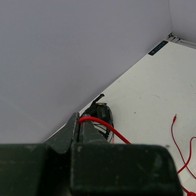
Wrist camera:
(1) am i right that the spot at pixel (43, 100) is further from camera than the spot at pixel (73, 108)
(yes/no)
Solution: No
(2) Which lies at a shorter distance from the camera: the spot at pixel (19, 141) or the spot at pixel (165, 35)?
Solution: The spot at pixel (19, 141)
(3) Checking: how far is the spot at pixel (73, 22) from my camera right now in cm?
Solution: Roughly 58.1 cm
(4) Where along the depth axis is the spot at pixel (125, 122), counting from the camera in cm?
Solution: Roughly 65.9 cm
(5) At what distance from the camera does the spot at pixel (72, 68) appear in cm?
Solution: Roughly 67.5 cm
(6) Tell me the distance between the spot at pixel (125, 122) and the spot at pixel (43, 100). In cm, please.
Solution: Roughly 36.0 cm
